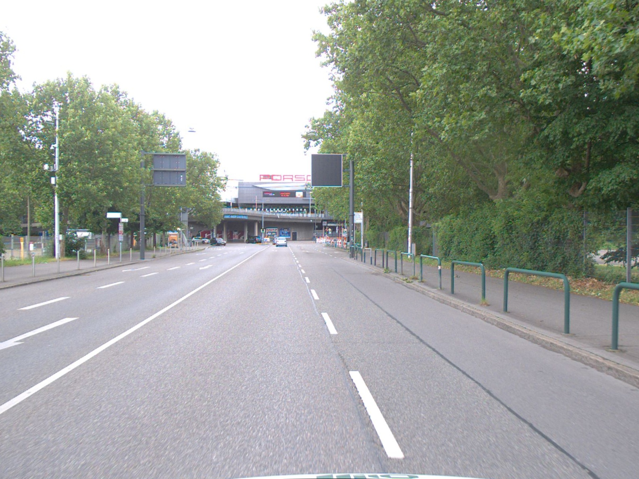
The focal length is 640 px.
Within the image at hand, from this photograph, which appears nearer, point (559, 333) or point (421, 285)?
point (559, 333)

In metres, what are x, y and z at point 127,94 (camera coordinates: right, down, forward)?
(-15.96, -11.57, 54.10)

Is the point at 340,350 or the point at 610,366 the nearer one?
the point at 610,366

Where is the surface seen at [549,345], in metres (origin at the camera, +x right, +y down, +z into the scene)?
(3.43, 1.51, 9.53)

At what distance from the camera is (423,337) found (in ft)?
33.5

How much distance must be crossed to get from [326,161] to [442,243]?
15.9m

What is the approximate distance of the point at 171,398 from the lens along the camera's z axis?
6258 mm

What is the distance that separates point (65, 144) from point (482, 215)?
84.2ft

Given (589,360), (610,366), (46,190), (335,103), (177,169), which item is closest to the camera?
(610,366)

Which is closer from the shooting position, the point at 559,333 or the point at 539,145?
the point at 559,333

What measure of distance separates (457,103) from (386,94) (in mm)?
11536

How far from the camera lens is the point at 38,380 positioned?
718 centimetres

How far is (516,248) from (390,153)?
21.1m

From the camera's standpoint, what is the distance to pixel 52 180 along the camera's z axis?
4136 centimetres

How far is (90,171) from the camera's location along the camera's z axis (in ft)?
145

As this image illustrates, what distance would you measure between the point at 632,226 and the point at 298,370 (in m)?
13.0

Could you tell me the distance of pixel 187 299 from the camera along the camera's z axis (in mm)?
16137

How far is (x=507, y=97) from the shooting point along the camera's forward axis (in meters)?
18.3

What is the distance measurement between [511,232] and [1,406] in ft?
72.6

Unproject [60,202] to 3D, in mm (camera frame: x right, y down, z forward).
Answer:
(-16547, -2275, 41664)

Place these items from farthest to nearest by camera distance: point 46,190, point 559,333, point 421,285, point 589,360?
1. point 46,190
2. point 421,285
3. point 559,333
4. point 589,360

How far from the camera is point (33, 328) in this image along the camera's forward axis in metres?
11.6

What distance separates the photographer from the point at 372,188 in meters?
54.4
